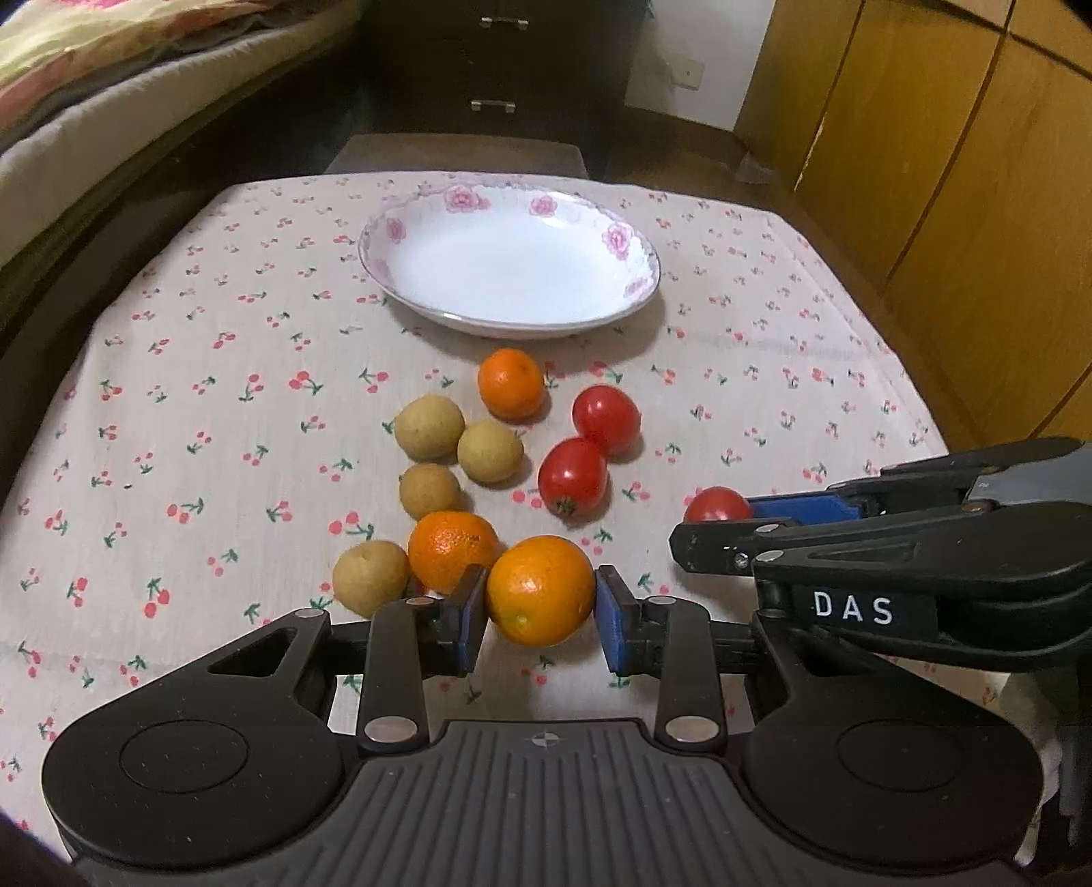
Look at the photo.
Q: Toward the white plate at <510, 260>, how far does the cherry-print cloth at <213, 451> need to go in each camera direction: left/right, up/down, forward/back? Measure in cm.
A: Right by 13.4 centimetres; up by 13.0 centimetres; forward by 11.7 centimetres.
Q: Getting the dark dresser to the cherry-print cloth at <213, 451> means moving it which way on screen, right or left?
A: Left.
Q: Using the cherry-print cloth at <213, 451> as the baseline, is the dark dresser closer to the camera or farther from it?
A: Farther.
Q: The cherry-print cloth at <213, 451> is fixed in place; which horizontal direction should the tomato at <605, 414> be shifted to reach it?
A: Left.
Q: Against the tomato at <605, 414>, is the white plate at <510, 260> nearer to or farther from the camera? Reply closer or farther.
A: Farther.
